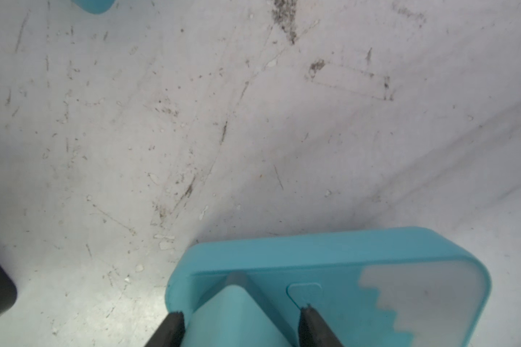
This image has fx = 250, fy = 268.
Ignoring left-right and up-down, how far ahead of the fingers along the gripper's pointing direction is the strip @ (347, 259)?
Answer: 14 millimetres
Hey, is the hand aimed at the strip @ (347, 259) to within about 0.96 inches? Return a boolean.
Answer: false
